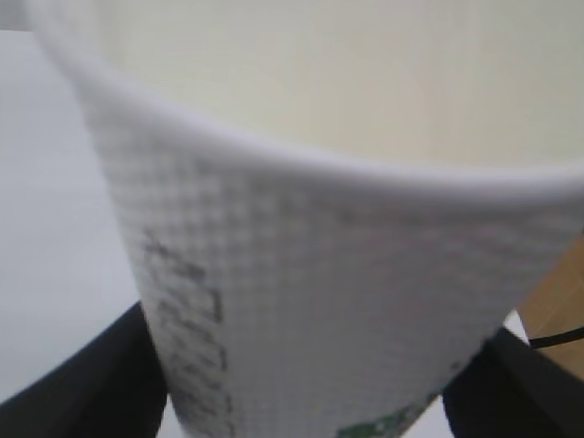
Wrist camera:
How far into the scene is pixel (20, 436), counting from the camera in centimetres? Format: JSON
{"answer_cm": 6.9}

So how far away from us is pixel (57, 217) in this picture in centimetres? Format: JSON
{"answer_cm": 33.1}

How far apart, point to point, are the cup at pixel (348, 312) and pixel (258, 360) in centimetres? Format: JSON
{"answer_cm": 1.8}

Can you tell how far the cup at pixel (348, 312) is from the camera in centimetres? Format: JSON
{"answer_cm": 6.8}

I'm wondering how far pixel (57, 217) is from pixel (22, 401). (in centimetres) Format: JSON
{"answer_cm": 27.6}

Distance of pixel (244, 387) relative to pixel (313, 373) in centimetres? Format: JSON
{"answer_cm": 1.3}

